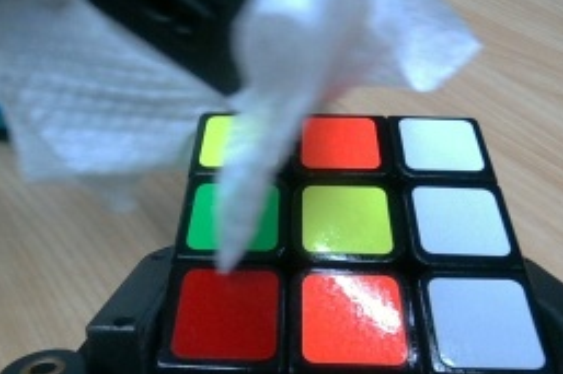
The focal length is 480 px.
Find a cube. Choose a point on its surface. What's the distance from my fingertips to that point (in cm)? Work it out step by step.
Where the fingertips would meet: at (321, 285), depth ≈ 11.2 cm
Cube: at (347, 276), depth ≈ 7.3 cm
Ahead = object depth - fingertip depth = 7.3 - 11.2 = -3.9 cm
Right of the fingertips ≈ 0.1 cm
Down from the fingertips ≈ -0.4 cm
Straight-line distance = √(ahead² + right² + down²) = √((-3.9)² + 0.1² + (-0.4)²) = 3.9 cm
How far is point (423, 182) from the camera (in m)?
0.08
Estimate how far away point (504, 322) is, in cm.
7.0
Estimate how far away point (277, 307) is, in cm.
7.1
